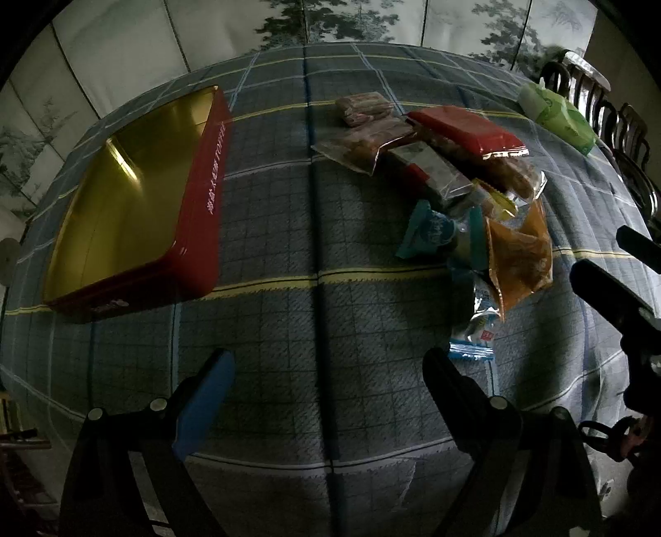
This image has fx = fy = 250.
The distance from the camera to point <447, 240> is 141mm.
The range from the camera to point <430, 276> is 156mm.
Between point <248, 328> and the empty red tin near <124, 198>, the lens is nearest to point <248, 328>.
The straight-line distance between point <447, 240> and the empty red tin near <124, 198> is 317mm.
